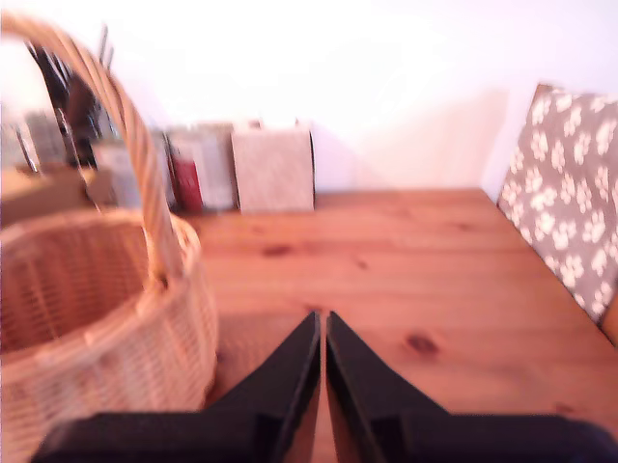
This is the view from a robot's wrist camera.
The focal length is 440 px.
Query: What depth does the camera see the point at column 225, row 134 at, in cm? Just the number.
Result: 64
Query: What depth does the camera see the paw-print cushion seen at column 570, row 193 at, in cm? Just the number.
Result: 47
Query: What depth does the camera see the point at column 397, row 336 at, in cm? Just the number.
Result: 39
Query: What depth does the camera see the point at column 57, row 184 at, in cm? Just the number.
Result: 49
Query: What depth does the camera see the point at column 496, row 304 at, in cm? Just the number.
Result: 42
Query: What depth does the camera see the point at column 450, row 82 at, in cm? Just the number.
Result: 66
